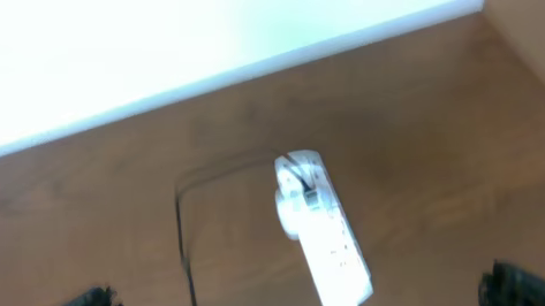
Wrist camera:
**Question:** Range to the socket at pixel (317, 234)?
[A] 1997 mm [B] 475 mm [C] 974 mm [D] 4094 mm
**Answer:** B

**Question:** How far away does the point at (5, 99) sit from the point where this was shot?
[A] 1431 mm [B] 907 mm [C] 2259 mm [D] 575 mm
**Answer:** D

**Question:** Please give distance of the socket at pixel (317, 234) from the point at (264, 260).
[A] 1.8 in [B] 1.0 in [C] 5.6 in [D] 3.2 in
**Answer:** D

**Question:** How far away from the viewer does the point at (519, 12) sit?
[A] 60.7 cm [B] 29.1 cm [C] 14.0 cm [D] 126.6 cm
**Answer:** A

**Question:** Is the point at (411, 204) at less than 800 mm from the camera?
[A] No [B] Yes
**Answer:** B

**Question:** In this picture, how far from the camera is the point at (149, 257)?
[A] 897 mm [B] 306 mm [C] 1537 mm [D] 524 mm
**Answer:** D

